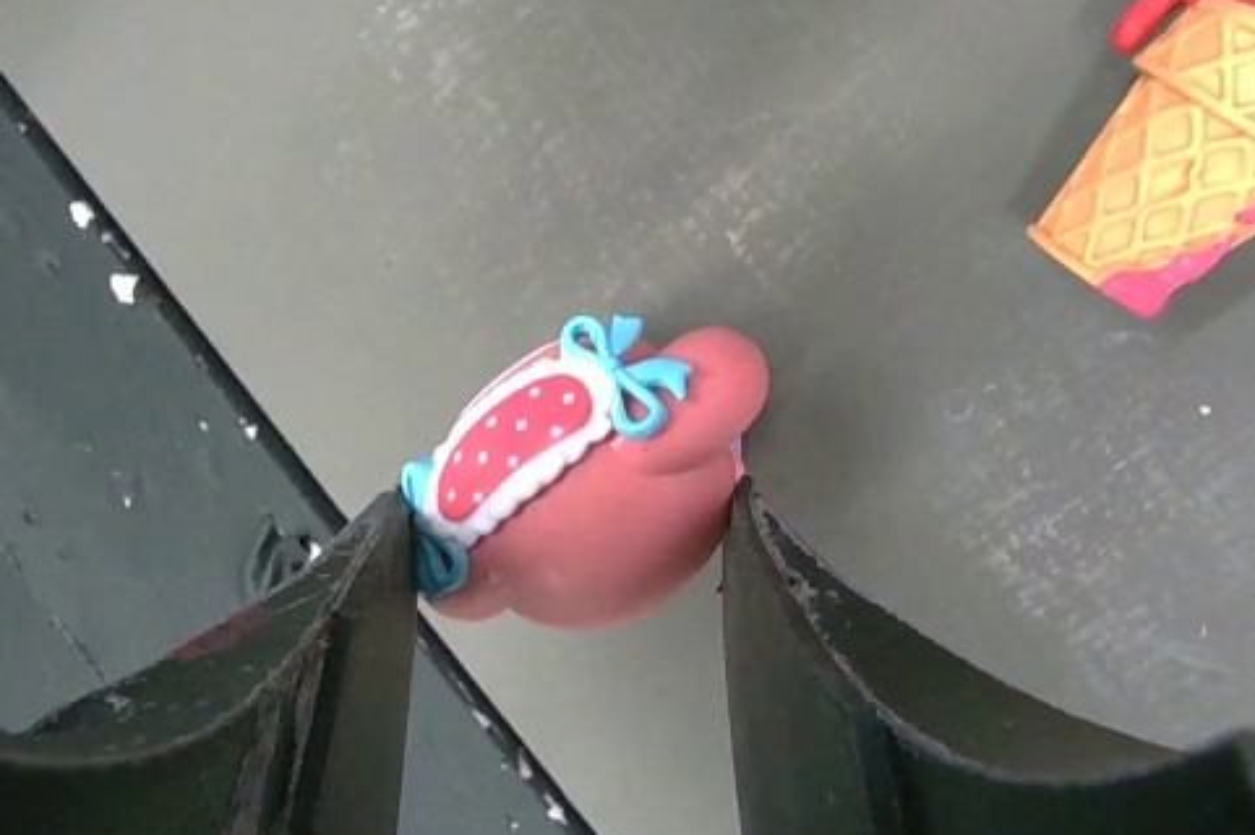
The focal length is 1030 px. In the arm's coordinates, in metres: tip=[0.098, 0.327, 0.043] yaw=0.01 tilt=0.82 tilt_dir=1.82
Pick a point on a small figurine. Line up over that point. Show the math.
Small figurine: at (572, 497)
Spot straight below the gripper: (579, 515)
Error right in the picture ≈ 0.003 m
Error up in the picture ≈ 0.006 m
Picture right, in the arm's axes = (cos(yaw), sin(yaw)) = (cos(0.01), sin(0.01)) = (1.000, 0.010)
Picture up, in the arm's axes = (-sin(yaw), cos(yaw)) = (-0.010, 1.000)
Move = error right · picture right + error up · picture up = 0.003 · (1.000, 0.010) + 0.006 · (-0.010, 1.000) = (0.003, 0.006) m
New position = tip + move = (0.098, 0.327) + (0.003, 0.006) = (0.101, 0.333) m
Length of the move = √(0.003² + 0.006²) = 0.007 m
Lined up before the move (within 0.02 m)? 0.007 < 0.02, so yes
